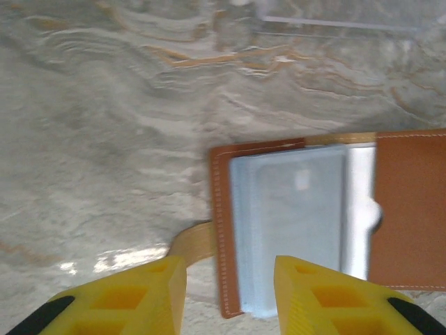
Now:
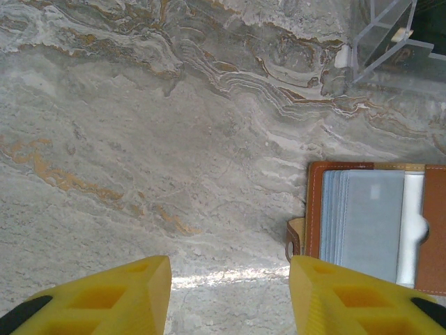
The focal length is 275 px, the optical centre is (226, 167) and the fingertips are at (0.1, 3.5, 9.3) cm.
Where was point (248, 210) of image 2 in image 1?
[128, 222]
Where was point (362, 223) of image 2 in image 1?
[286, 223]
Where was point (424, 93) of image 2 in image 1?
[376, 31]
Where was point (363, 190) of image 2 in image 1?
[283, 181]
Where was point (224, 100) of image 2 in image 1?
[58, 76]
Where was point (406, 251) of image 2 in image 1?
[356, 244]
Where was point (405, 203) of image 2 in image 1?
[351, 186]
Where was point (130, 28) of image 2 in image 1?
out of view
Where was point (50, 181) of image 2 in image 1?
out of view
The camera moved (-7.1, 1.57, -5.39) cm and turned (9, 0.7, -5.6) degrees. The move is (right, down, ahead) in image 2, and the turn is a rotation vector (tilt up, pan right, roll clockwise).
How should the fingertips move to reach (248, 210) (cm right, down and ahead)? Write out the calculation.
Same point in image 1: (128, 222)
Lens distortion: small
Corrected for the turn = (128, 222) rotated by (-9, -0.7, 5.6) degrees = (113, 258)
Shift in x = 113 - 248 = -135 px
Pixels from centre = 113 - 226 = -113 px
Depth = (focal length · move right - pixels from centre · move ahead) / shift = (275 · (-7.1) - (-113) · (-5.39)) / (-135) = (-1952.5 - 609.07) / (-135) = -2561.57 / (-135) = 19.0 cm
Right of the camera = (x - centre x) · depth / focal length = (248 - 226) · 19.0 / 275 = 1.5 cm
Down from the camera = (y - centre y) · depth / focal length = (210 - 167) · 19.0 / 275 = 3.0 cm
From the fingertips = (right, down, depth) - fingertips = (1.5, 3.0, 19.0) - (0.1, 3.5, 9.3) = (1.4, -0.5, 9.7) cm
Would closing now pinch that exact spot? no
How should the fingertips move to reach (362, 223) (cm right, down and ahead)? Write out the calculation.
Same point in image 1: (286, 223)
Lens distortion: small
Corrected for the turn = (286, 223) rotated by (-9, -0.7, 5.6) degrees = (277, 275)
Shift in x = 277 - 362 = -85 px
Pixels from centre = 277 - 226 = 51 px
Depth = (focal length · move right - pixels from centre · move ahead) / shift = (275 · (-7.1) - 51 · (-5.39)) / (-85) = (-1952.5 - (-274.89)) / (-85) = -1677.61 / (-85) = 19.7 cm
Right of the camera = (x - centre x) · depth / focal length = (362 - 226) · 19.7 / 275 = 9.7 cm
Down from the camera = (y - centre y) · depth / focal length = (223 - 167) · 19.7 / 275 = 4.0 cm
From the fingertips = (right, down, depth) - fingertips = (9.7, 4.0, 19.7) - (0.1, 3.5, 9.3) = (9.6, 0.5, 10.4) cm
Would closing now pinch that exact spot? no
